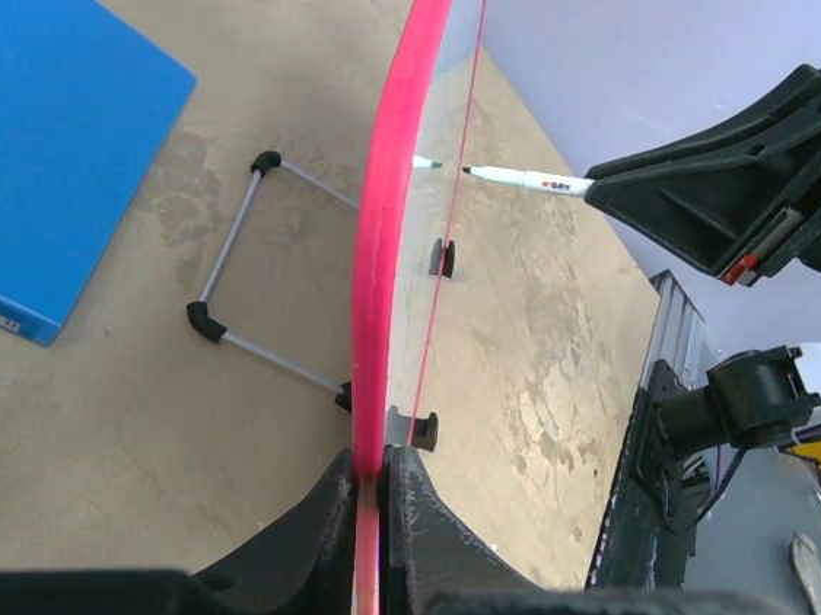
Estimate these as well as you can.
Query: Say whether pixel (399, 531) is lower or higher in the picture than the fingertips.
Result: Lower
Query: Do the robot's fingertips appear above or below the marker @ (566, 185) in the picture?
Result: Below
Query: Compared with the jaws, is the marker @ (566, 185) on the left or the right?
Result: Right
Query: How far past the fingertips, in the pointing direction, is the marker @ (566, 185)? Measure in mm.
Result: 212 mm
